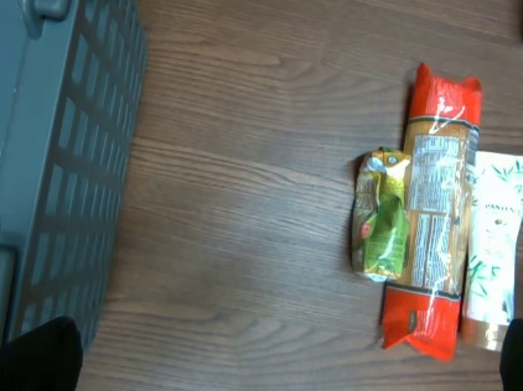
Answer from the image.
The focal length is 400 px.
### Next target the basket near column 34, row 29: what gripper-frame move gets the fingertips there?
0.104 meters to the left / 0.062 meters up / 0.108 meters forward

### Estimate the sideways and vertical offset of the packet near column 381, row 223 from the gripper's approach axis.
0.093 meters to the right / 0.123 meters down

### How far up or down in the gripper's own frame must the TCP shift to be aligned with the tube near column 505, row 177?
0.101 meters down

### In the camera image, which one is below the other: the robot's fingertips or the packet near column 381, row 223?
the robot's fingertips

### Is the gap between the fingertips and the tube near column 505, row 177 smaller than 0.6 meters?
yes

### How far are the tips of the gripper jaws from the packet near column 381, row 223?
0.311 meters

